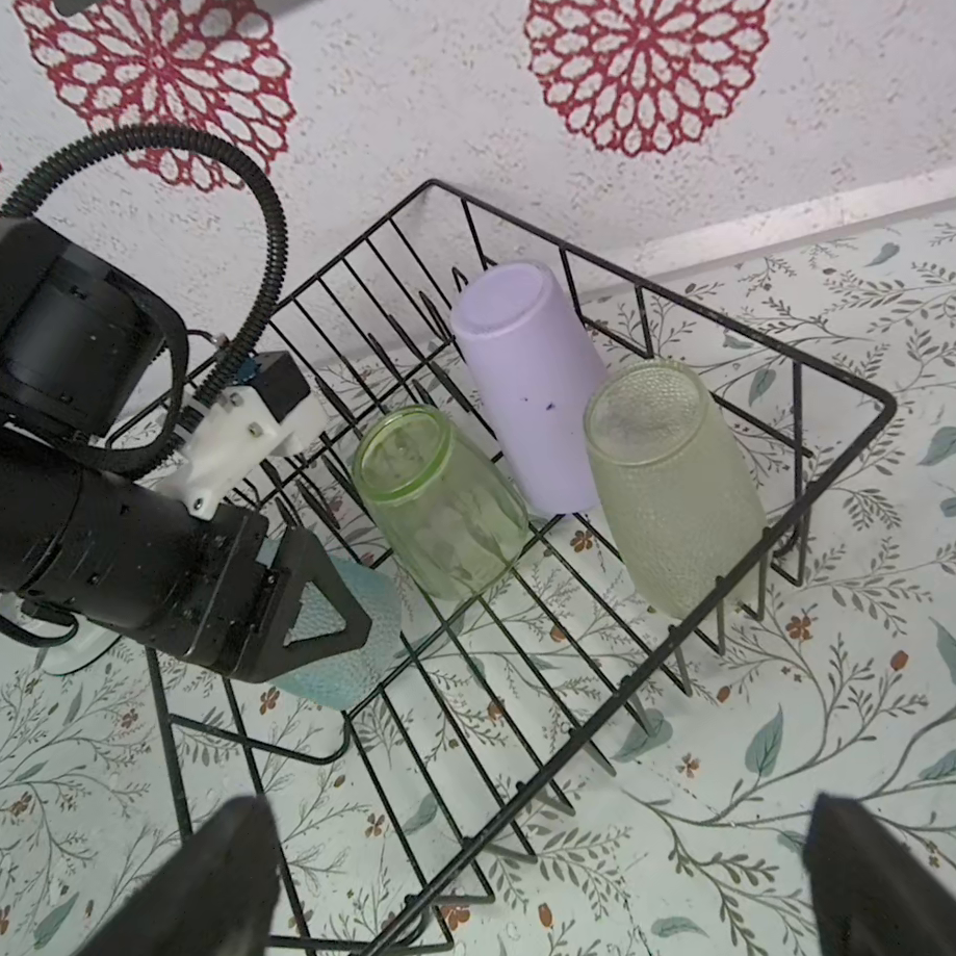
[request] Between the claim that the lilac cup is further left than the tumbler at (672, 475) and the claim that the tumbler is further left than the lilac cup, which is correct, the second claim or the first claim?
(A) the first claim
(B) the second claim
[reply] A
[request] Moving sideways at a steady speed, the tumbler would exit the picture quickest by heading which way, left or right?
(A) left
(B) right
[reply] B
